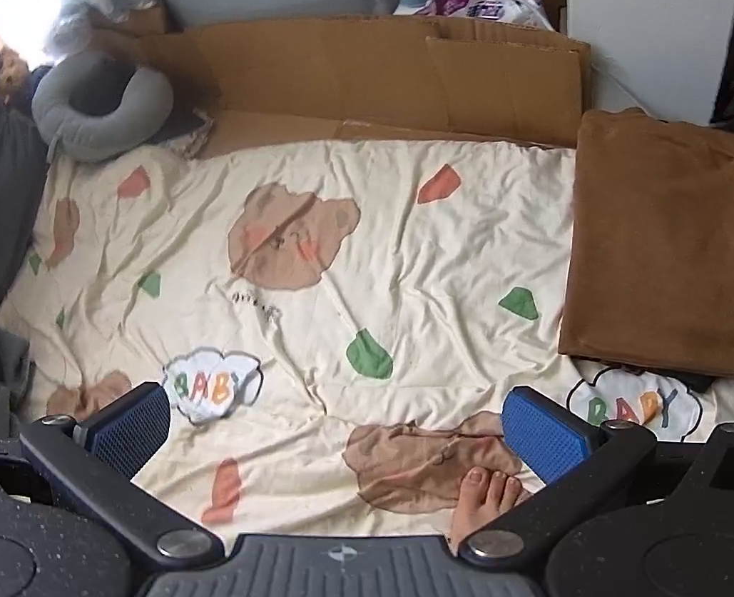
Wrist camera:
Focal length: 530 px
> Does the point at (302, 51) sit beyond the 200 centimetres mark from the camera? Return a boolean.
False
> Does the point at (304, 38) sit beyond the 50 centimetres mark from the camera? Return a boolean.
True
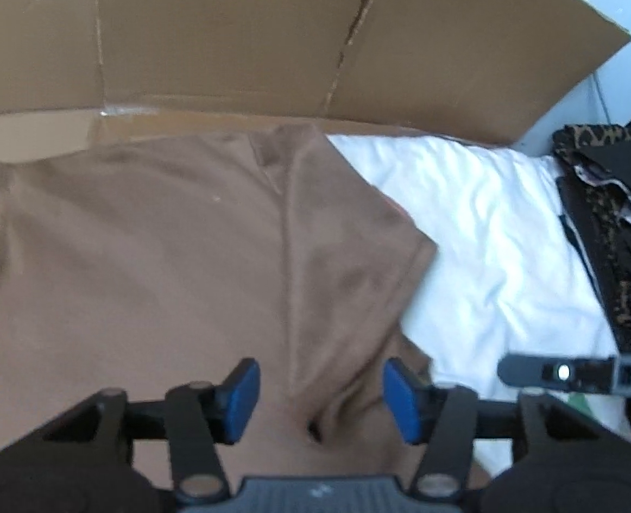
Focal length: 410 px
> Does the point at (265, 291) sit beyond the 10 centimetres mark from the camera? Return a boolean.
True
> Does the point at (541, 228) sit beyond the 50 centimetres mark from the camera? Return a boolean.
False
